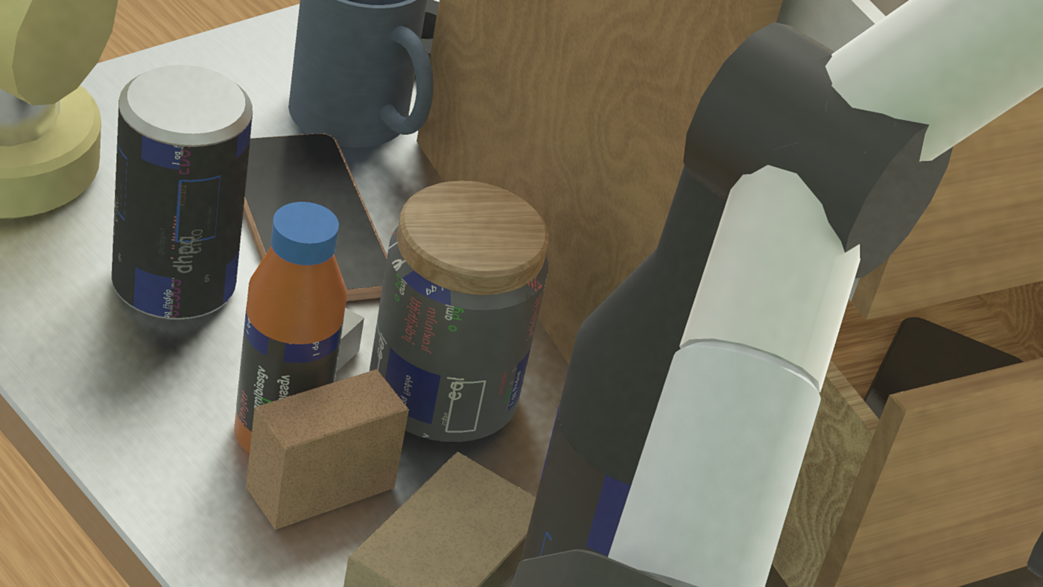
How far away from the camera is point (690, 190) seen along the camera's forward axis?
0.72 meters

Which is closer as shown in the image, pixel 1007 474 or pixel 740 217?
pixel 740 217

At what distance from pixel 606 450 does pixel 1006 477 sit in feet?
0.76

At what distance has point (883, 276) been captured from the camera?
0.83 m

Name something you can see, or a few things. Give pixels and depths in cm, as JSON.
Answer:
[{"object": "jar", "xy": [460, 308], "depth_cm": 93.1}, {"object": "mug", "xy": [360, 70], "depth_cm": 113.6}]

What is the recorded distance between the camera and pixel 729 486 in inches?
20.44

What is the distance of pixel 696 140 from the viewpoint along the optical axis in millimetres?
565

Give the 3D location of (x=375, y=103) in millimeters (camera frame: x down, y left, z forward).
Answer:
(-112, 86, 1154)

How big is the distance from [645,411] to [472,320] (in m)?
0.19

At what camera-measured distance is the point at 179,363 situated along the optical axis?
1008mm

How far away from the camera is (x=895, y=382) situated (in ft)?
3.45

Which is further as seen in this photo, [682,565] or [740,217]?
[740,217]

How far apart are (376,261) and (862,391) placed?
0.897ft

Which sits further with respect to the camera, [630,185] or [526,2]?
[526,2]

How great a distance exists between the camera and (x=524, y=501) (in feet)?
3.09

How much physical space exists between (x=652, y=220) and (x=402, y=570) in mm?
207

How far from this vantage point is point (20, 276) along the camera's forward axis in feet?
3.40

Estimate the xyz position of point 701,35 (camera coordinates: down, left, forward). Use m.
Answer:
(-0.116, -0.081, 0.882)
